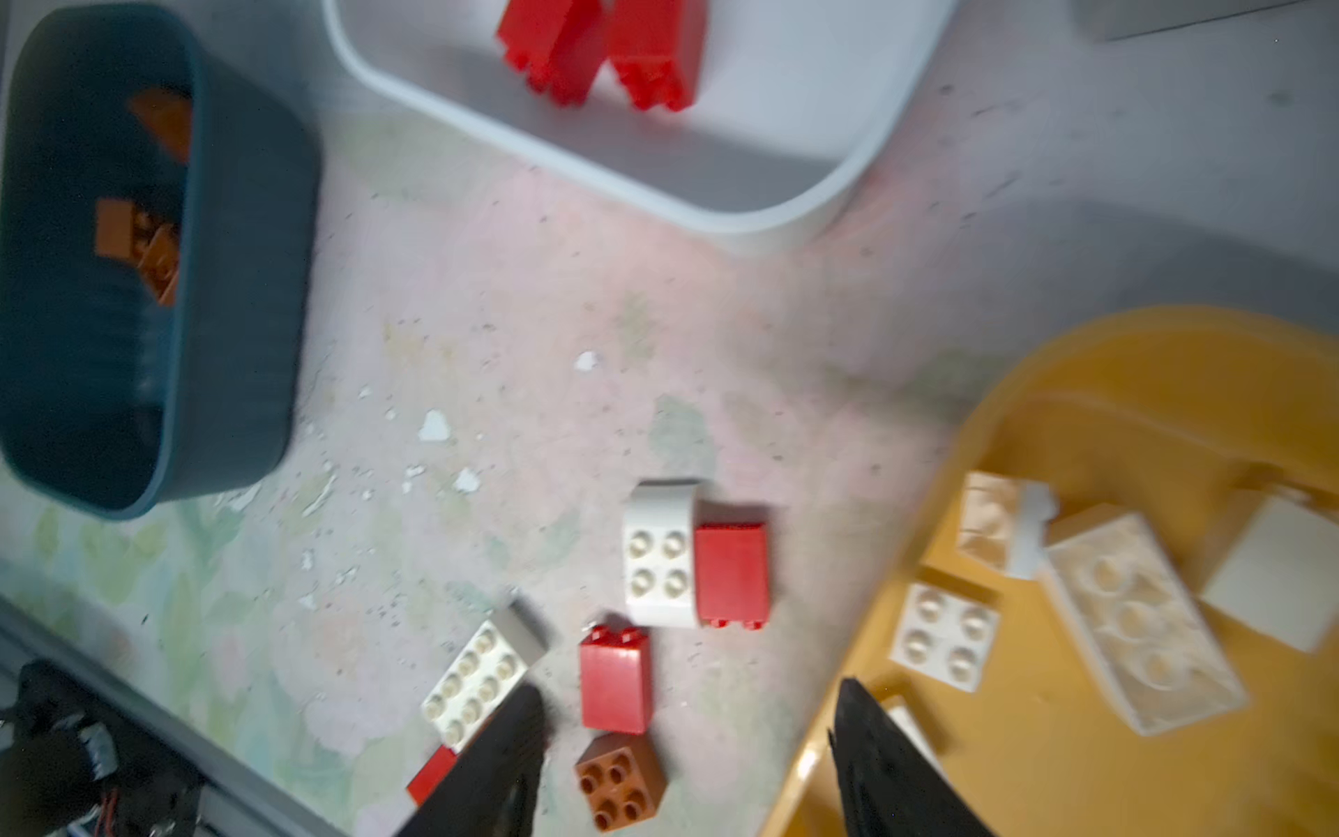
The width of the small white brick near (x=657, y=513) is 3.2 cm.
The depth of the brown lego near (x=621, y=777) is 21.8 cm.
As the crow flies, the brown lego near (x=621, y=777) to the small white brick near (x=657, y=513) is 11.6 cm.
